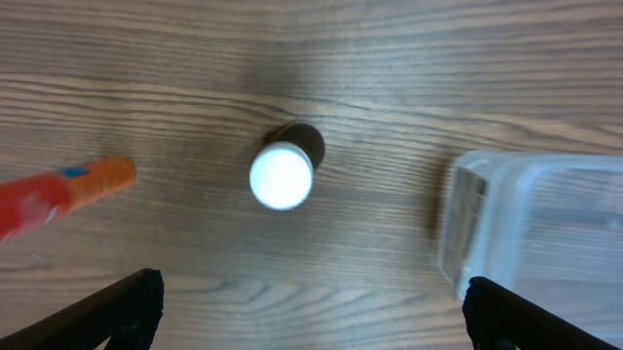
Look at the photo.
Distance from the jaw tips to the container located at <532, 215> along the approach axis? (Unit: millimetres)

The forward offset of the container located at <532, 215> from the gripper's fingertips along the gripper's pointing direction is 158 millimetres.

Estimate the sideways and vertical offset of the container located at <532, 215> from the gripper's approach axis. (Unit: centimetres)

Aligning the claw with the container located at <532, 215> in the gripper's own frame takes 19.0 centimetres right and 7.7 centimetres down.

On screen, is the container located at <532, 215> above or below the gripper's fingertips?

The container located at <532, 215> appears above the gripper's fingertips in the picture.

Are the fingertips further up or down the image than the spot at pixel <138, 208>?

In the image, the fingertips appear further down.

